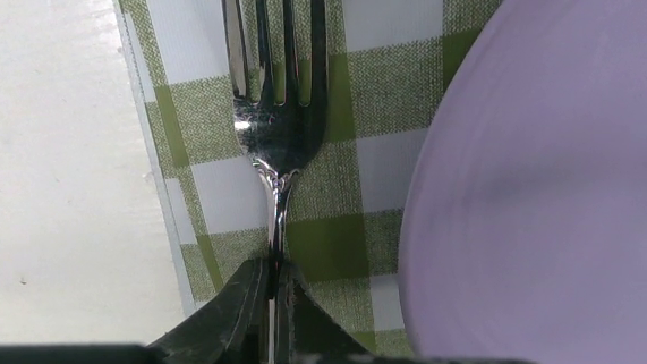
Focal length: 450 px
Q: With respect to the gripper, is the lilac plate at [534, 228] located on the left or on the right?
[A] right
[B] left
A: [A]
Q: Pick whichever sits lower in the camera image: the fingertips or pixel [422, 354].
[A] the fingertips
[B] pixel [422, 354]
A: [B]
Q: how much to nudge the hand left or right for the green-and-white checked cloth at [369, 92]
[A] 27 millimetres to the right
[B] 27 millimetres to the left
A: [A]
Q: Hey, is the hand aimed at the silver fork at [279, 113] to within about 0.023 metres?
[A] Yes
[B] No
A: [B]
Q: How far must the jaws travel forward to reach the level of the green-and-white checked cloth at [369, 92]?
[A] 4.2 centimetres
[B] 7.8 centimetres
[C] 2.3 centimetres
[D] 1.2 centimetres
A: [C]
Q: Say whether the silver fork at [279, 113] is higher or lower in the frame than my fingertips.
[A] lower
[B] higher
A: [B]
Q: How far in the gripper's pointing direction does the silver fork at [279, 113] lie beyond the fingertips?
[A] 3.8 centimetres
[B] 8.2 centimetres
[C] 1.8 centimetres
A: [C]
